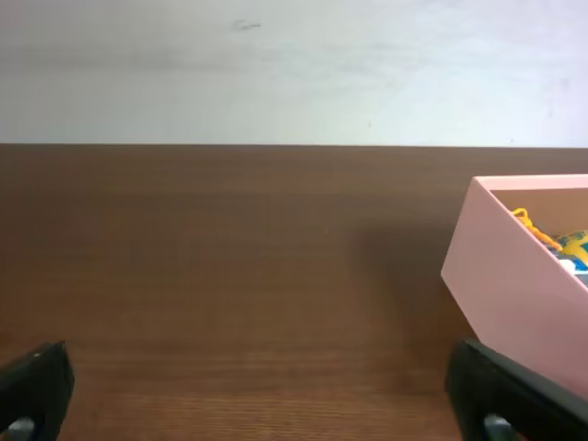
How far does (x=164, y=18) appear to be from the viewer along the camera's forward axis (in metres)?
0.51

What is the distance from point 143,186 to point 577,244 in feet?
1.48

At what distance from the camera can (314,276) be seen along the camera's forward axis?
0.37 m

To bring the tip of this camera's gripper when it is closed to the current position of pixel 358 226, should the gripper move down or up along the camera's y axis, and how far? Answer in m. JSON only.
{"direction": "up", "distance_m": 0.028}

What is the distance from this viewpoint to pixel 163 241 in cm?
40.3

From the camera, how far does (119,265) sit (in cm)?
37.0

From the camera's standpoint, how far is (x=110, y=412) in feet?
0.82

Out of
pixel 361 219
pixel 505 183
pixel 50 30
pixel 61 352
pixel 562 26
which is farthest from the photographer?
pixel 562 26

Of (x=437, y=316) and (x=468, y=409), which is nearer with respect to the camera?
(x=468, y=409)

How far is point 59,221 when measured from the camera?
42.6cm

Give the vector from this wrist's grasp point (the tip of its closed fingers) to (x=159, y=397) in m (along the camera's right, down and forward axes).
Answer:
(-0.082, 0.086, 0.166)

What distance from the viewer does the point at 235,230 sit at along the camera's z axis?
0.42 m

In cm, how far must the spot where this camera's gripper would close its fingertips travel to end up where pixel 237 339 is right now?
22.1

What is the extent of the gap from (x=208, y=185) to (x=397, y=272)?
0.26 meters

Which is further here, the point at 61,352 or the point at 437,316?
the point at 437,316

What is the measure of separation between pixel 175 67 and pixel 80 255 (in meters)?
0.31

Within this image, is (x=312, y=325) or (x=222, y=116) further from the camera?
(x=222, y=116)

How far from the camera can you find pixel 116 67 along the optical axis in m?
0.55

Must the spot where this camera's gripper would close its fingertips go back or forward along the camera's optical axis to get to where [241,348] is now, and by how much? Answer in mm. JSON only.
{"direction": "forward", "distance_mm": 204}

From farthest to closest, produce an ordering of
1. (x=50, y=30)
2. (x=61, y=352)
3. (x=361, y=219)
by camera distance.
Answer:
(x=50, y=30) → (x=361, y=219) → (x=61, y=352)

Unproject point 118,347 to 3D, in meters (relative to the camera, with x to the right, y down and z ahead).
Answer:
(-0.134, 0.096, 0.291)

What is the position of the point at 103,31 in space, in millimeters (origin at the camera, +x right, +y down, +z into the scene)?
(-258, -257, 517)

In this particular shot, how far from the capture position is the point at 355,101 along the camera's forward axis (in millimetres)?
590

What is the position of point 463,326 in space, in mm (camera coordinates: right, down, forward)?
(136, 86, 331)

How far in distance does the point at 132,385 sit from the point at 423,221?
33.9 centimetres

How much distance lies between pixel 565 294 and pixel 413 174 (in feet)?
1.08

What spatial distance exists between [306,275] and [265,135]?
1.003ft
